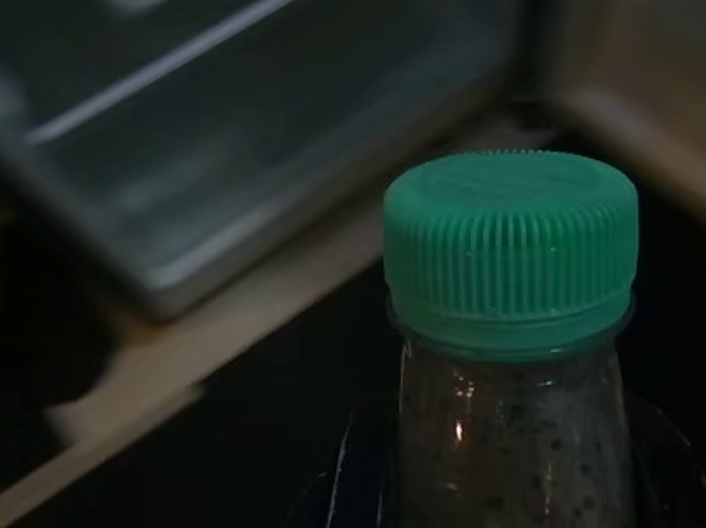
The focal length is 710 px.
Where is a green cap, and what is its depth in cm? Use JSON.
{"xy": [511, 246], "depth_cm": 6.9}
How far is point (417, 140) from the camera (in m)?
0.799
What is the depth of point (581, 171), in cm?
8.2
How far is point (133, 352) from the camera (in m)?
0.720
